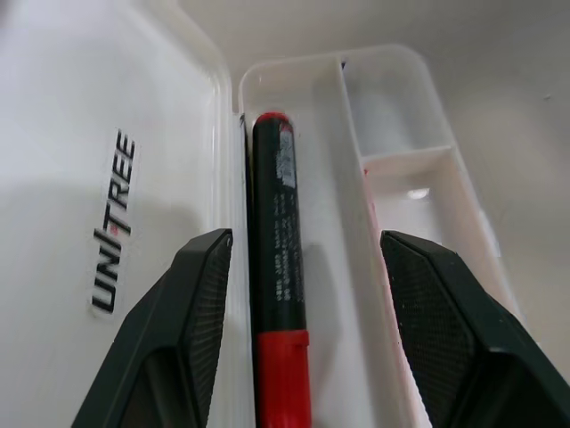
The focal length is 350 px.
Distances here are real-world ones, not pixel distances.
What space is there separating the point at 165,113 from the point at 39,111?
0.047 metres

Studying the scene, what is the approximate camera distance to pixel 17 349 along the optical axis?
68mm

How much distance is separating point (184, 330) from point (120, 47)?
4.17 inches

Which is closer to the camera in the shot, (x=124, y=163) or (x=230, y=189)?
(x=124, y=163)

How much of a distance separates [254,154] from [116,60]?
0.060 metres

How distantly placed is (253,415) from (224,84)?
0.453ft

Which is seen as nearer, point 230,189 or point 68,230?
point 68,230

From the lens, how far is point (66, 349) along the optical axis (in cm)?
7.6

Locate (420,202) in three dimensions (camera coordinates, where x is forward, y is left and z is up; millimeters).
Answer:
(141, -55, 5)

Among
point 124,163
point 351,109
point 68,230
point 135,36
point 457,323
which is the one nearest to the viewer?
point 457,323

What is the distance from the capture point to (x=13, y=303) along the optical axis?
70mm

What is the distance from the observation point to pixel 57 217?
84 millimetres

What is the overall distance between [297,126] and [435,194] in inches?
2.70

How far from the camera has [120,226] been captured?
0.099 meters

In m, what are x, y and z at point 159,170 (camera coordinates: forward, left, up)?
(0.119, 0.043, 0.015)

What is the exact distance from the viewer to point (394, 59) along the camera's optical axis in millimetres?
166

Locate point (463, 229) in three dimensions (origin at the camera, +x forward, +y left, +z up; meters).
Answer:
(0.132, -0.067, -0.006)

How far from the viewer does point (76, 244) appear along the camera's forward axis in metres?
0.086

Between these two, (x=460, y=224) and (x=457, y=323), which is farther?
(x=460, y=224)

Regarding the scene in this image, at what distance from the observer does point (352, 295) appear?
0.130m

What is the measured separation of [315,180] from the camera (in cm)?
15.2

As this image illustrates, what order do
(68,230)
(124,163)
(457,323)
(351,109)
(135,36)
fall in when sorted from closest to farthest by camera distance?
(457,323) < (68,230) < (124,163) < (135,36) < (351,109)

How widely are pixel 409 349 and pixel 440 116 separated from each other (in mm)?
107
